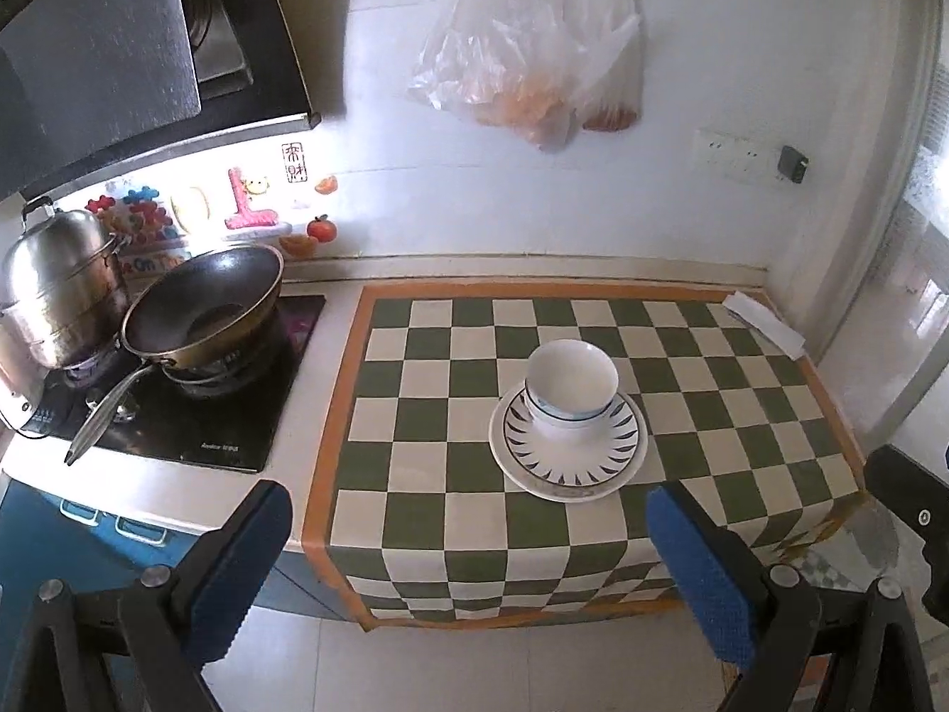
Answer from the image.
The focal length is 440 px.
- true width of the white bowl: 113 millimetres.
- d(the folded white cloth @ (766, 325), the wok @ (202, 310)): 1077 millimetres.
- foreground pick, the white bowl vs the wok: The white bowl.
- point-to-point distance the white plate @ (567, 474)–the white bowl @ (571, 389): 105 millimetres.
- nearer to lens (the folded white cloth / the white plate): The white plate.
